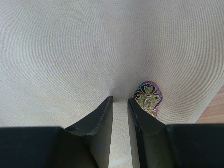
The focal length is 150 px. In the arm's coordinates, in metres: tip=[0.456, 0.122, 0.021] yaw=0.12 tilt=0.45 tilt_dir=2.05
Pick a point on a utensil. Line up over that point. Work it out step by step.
Utensil: pixel (148, 97)
Where the gripper would land: (121, 98)
Error right in the picture ≈ 0.027 m
Error up in the picture ≈ 0.007 m
Picture right, in the arm's axes = (cos(yaw), sin(yaw)) = (cos(0.12), sin(0.12)) = (0.993, 0.120)
Picture up, in the arm's axes = (-sin(yaw), cos(yaw)) = (-0.120, 0.993)
Move = error right · picture right + error up · picture up = 0.027 · (0.993, 0.120) + 0.007 · (-0.120, 0.993) = (0.026, 0.010) m
Target = tip + move = (0.456, 0.122) + (0.026, 0.010) = (0.482, 0.132) m
Distance to move = √(0.026² + 0.010²) = 0.028 m
Lined up already (within 0.02 m)? 0.028 ≥ 0.02, so no
